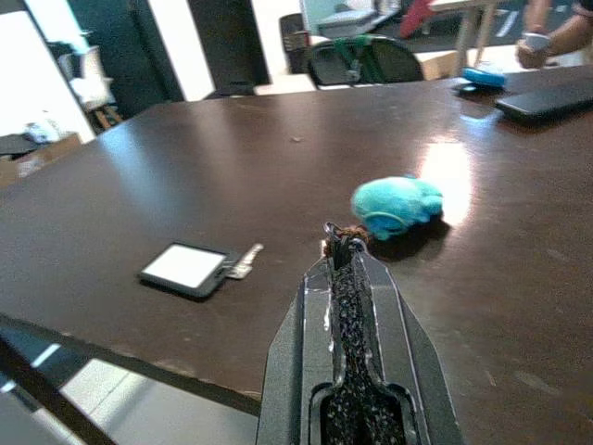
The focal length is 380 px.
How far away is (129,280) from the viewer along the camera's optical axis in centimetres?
39.3

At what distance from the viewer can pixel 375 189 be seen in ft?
1.146

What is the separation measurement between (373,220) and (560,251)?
0.147 m

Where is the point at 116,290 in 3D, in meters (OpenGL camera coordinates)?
(-0.185, -0.069, -0.384)

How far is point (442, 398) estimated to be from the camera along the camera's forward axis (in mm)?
64

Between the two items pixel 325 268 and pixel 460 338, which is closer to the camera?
pixel 325 268

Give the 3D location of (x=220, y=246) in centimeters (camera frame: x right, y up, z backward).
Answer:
(-8.5, -2.5, -40.9)

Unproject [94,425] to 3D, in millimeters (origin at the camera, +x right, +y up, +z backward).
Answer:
(-460, -452, -853)

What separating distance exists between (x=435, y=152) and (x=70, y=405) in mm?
872

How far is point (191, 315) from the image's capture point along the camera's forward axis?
33.1cm

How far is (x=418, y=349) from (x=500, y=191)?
0.359 meters

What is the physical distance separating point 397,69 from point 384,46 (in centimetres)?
7.7

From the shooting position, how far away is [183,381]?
0.933ft

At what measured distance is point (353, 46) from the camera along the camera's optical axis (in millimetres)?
1091

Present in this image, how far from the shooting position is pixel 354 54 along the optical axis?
3.636 ft

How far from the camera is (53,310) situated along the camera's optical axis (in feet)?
1.254

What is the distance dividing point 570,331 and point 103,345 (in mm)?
350

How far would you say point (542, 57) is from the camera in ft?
3.207

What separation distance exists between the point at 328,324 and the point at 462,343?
21.1cm

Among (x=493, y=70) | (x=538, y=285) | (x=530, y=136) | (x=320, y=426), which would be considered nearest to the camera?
(x=320, y=426)

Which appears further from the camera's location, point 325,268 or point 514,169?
point 514,169

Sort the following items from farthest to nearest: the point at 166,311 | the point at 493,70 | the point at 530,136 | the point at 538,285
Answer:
the point at 493,70
the point at 530,136
the point at 166,311
the point at 538,285

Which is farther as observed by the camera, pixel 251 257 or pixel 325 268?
pixel 251 257
